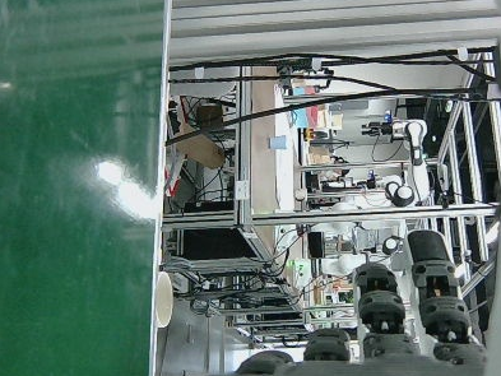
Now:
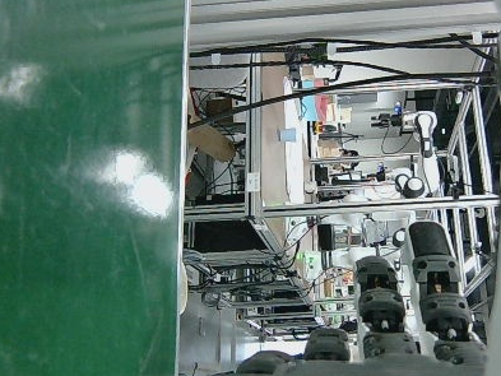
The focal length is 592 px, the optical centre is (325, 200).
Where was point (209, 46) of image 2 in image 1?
[192, 60]
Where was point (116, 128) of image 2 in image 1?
[95, 148]
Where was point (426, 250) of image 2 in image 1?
moved
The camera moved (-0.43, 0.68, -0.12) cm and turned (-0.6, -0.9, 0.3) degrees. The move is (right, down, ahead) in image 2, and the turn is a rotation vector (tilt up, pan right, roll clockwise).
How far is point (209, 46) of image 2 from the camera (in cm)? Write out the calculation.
Same point in image 1: (192, 60)
Lens distortion: small
With the camera's turn undone = (192, 60) rotated by (0.6, 0.9, -0.3) degrees = (201, 55)
Disparity in y = 55 - 46 = 9 px, too small to triangulate
Depth ≈ 54.2 cm
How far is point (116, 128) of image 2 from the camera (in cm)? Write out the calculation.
Same point in image 1: (95, 148)
Lens distortion: small
With the camera's turn undone = (95, 148) rotated by (0.6, 0.9, -0.3) degrees = (105, 143)
Disparity in y = 143 - 128 = 15 px
Pixels from centre = 143 - 200 = -57 px
Depth = (focal length · move down - pixels from centre · move ahead) / disparity = (592 · 0.68 - (-57) · (-0.12)) / 15 = (402.56 - 6.84) / 15 = 395.72 / 15 = 26.4 cm
